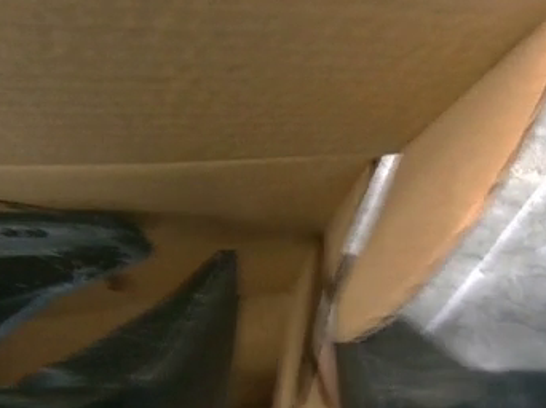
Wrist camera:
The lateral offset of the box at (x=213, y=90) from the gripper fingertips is seven millimetres to the left.
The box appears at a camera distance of eighty-nine millimetres.
